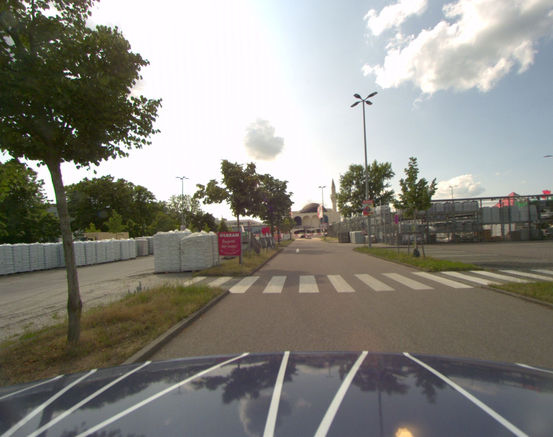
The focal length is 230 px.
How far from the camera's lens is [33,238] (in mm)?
56959

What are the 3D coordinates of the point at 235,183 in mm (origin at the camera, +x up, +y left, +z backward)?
(1533, 1821, -10645)

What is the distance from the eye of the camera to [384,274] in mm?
8675

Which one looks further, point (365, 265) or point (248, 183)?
point (365, 265)

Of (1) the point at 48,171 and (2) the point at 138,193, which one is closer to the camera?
(1) the point at 48,171

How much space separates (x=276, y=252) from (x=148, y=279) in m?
10.5

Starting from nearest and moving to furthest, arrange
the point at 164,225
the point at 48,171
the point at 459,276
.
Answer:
the point at 48,171
the point at 459,276
the point at 164,225

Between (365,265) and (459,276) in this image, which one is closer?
(459,276)

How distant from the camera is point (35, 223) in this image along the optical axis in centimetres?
5173

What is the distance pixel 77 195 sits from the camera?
6881 centimetres

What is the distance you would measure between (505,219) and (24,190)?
274 ft

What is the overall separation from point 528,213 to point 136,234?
64.9 m

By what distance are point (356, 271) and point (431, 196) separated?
5.25 m

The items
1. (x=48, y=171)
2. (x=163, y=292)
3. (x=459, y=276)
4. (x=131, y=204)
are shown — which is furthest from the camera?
(x=131, y=204)

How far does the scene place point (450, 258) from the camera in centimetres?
1212

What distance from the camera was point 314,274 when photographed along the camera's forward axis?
366 inches

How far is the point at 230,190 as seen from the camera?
11.3 m

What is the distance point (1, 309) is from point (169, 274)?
15.3ft

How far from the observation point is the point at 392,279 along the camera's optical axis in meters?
7.60

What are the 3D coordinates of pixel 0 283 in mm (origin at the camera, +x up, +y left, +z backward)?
(-3220, 13386, -11721)

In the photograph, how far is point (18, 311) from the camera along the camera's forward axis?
21.0ft

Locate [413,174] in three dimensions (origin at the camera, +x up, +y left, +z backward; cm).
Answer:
(210, -659, -1093)

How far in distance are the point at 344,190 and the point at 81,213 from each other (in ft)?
251
